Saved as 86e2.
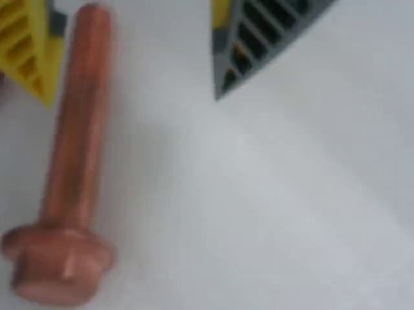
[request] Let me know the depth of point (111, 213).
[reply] Point (111, 213) sits about 15 cm away.
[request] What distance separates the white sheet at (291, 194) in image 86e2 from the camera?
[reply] About 15 cm.
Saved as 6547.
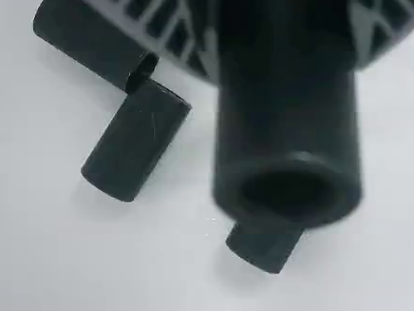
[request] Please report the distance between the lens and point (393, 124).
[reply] Point (393, 124) sits about 24 cm away.
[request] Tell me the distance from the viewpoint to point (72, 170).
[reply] Depth: 27 cm.
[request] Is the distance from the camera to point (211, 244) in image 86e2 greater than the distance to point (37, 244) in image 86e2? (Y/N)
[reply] Y
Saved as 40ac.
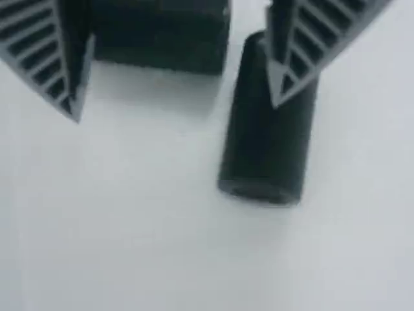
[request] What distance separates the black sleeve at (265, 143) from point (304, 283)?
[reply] 9 cm or so.
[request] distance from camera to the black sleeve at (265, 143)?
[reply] Depth: 11 cm.
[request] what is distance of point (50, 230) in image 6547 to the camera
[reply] Close to 27 cm.
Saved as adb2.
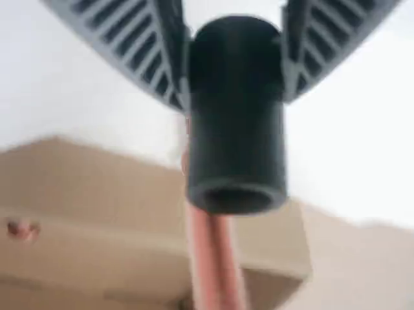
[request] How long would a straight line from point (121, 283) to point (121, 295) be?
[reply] It's about 1 cm.
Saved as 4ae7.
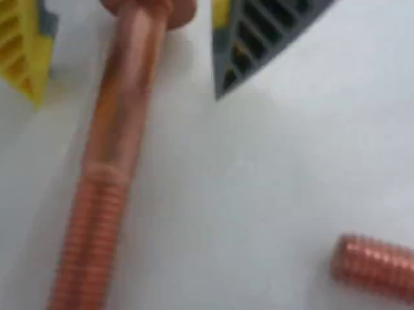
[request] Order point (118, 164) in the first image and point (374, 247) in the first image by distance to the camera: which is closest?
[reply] That's point (118, 164) in the first image.
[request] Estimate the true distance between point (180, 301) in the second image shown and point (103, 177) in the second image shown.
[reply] Just about 9 cm.
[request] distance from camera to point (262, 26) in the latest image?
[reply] About 8 cm from the camera.
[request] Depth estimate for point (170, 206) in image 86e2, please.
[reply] I'd say 15 cm.
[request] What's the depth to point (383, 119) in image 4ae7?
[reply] 12 cm or so.
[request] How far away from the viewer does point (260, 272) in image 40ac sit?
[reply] 16 cm from the camera.
